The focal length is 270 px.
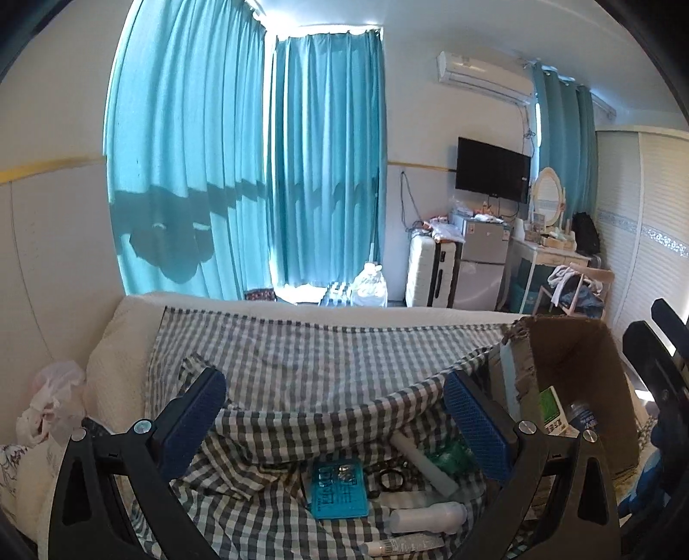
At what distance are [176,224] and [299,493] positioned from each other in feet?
3.298

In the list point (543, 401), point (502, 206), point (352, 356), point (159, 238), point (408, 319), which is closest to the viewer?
point (543, 401)

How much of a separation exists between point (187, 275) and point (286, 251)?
136.4 centimetres

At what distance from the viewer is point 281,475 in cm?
28.5

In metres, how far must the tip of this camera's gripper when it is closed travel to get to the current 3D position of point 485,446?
0.082

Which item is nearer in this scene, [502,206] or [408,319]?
[408,319]

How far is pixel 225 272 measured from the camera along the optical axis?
1.322m

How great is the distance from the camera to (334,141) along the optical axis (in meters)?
1.886

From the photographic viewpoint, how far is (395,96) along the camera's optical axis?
5.318 feet

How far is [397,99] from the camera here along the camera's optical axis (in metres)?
1.628

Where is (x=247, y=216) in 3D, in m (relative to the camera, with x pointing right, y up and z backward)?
(-0.612, 0.554, -1.757)

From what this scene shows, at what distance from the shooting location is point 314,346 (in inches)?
19.26

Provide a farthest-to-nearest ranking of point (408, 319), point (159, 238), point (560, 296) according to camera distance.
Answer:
point (560, 296)
point (159, 238)
point (408, 319)

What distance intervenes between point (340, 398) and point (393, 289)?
195.9 centimetres

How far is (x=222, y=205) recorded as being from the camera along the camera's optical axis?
1.235 m

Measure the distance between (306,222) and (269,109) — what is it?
1.041 meters

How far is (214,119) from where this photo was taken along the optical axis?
1014mm

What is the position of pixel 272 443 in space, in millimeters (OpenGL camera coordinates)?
(-73, -178, -278)

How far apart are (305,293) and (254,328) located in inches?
69.61

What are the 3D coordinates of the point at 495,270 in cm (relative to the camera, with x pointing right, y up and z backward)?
(121.1, 18.3, -172.1)

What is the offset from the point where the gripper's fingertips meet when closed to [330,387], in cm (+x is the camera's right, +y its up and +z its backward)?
(-0.6, -11.8, -28.8)

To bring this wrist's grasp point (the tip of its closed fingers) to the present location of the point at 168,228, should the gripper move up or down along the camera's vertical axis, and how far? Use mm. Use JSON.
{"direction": "up", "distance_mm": 294}

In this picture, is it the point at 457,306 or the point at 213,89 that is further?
the point at 457,306

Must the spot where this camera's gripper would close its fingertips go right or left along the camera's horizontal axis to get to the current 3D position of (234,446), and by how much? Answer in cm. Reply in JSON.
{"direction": "left", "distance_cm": 12.7}

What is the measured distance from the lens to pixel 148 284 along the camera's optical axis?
80.9 centimetres

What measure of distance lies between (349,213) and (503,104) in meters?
1.755

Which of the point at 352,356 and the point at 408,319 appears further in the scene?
the point at 408,319
